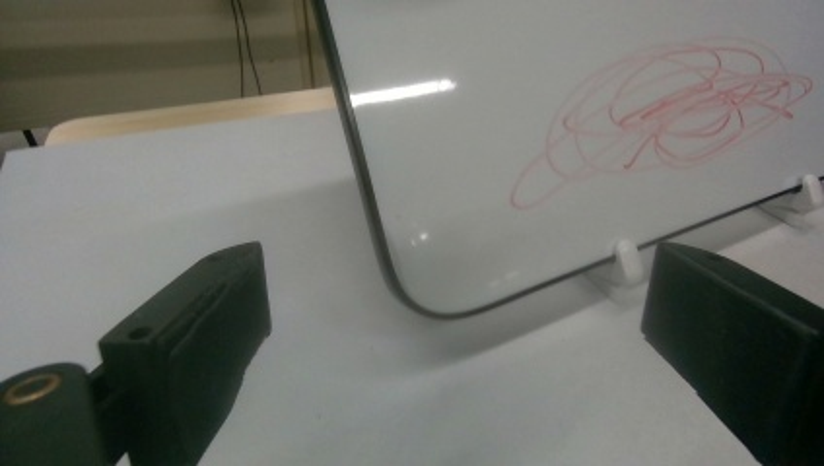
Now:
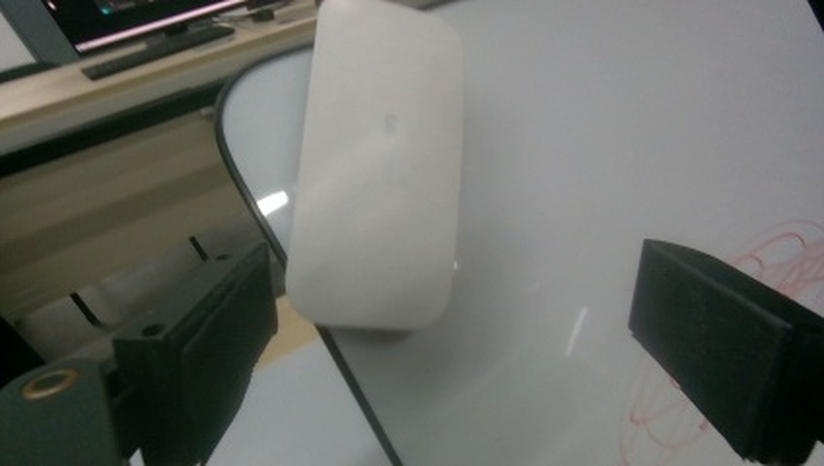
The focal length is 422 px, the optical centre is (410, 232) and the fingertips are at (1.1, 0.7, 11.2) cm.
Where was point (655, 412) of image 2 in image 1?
[588, 130]
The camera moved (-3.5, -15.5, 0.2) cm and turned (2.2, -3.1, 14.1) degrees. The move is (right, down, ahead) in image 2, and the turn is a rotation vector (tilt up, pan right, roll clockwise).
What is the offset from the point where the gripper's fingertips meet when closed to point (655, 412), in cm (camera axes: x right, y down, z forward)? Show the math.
Match in image 1: (588, 130)
Lens distortion: small
Without the rotation = (588, 130) rotated by (-2.2, 3.1, -14.1) degrees = (584, 101)
Shift in y = 101 − 412 = -311 px
Pixels from centre = 101 − 232 = -131 px
Depth = (focal length × move down − pixels from centre × move ahead) / shift = (422 × (-15.5) − (-131) × 0.2) / (-311) = (-6541 − (-26.2)) / (-311) = -6514.8 / (-311) = 20.9 cm
Right of the camera ≈ 12.3 cm
Down from the camera ≈ 9.1 cm
From the fingertips = (right, down, depth) − fingertips = (12.3, 9.1, 20.9) − (1.1, 0.7, 11.2) = (11.2, 8.4, 9.7) cm
Between the fingers? no
